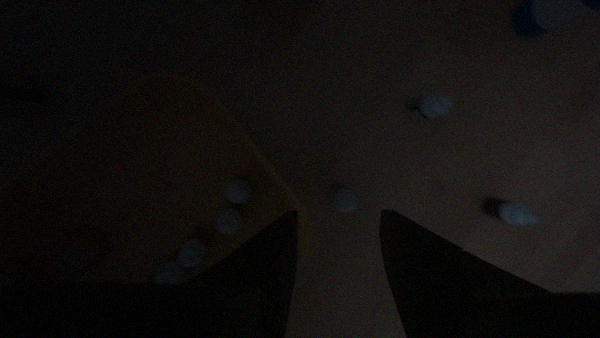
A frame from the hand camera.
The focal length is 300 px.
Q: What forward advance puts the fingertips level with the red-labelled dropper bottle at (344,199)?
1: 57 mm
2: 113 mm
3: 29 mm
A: 2
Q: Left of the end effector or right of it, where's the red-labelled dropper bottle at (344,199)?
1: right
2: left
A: 1
